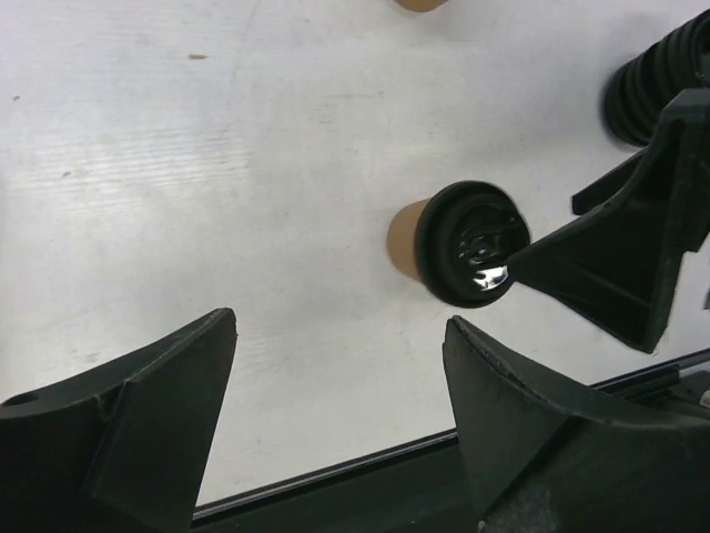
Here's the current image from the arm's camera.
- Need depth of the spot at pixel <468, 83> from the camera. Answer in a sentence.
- That's 394 mm.
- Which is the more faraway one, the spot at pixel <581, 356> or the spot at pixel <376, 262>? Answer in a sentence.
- The spot at pixel <581, 356>, it's more distant.
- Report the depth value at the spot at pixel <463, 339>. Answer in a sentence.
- It's 122 mm away.
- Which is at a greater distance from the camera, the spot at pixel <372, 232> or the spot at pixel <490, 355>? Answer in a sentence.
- The spot at pixel <372, 232> sits farther back.
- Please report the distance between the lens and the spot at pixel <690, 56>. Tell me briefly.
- About 359 mm from the camera.
